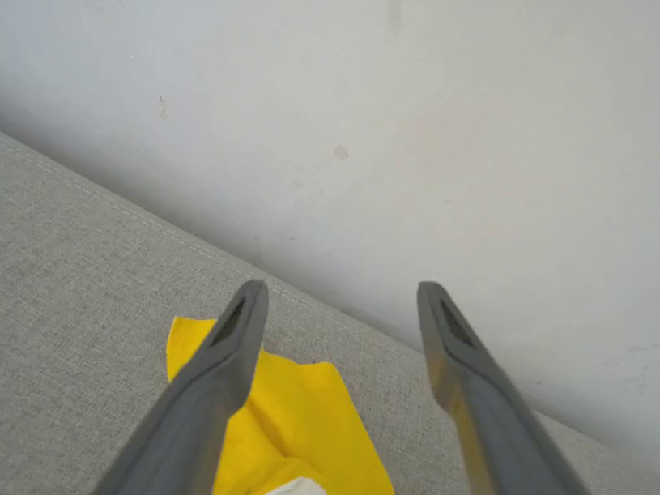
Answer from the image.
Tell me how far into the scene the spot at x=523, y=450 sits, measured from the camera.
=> ~6.4 centimeters
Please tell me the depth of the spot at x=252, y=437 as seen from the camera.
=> ~16.2 centimeters
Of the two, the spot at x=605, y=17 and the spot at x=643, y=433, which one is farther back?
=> The spot at x=643, y=433
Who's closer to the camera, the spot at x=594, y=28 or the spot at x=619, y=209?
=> The spot at x=594, y=28
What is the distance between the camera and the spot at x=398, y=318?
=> ~35.9 centimeters
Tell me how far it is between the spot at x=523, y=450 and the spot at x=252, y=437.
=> ~12.4 centimeters
